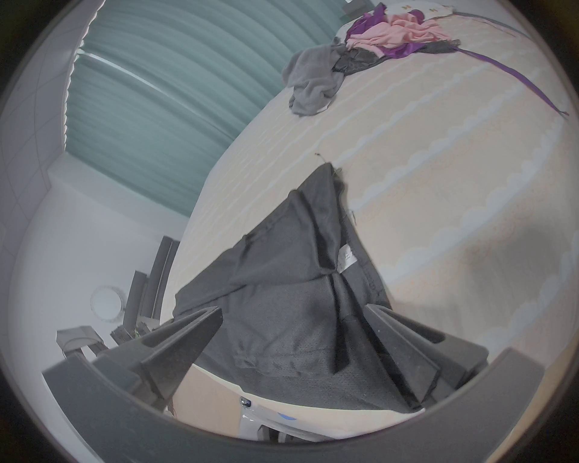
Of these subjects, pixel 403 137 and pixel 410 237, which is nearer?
pixel 410 237

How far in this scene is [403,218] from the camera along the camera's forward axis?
0.114 meters

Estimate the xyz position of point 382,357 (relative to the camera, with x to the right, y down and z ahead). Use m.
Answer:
(0.060, 0.080, 0.073)

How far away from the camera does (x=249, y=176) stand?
0.412m

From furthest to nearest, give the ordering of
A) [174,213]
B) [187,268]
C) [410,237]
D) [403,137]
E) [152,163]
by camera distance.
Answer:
[174,213] → [152,163] → [187,268] → [403,137] → [410,237]

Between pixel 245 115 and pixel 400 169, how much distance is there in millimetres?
1611

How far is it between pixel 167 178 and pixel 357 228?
237.8 centimetres

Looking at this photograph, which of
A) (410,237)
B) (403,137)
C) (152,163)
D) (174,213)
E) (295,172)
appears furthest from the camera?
(174,213)

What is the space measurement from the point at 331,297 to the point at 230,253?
21.7 centimetres

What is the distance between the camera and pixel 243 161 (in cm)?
53.0

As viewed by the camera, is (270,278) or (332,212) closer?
(332,212)

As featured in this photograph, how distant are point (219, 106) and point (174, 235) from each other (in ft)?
6.421

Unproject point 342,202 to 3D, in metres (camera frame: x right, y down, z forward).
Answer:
(0.059, -0.032, 0.166)

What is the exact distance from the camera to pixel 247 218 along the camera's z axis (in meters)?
0.312

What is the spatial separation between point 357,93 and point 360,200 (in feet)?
0.851

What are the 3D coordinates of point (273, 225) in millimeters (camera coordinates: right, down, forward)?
(-22, -8, 223)

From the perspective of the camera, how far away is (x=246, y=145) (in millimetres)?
640

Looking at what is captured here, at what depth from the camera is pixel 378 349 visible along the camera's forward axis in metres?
0.077

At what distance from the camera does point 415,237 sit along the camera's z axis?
102 mm

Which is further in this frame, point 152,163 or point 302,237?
point 152,163

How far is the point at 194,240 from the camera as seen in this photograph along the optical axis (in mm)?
582

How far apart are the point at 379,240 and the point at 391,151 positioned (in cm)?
10.5

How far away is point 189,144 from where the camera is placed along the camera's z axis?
4.560 feet
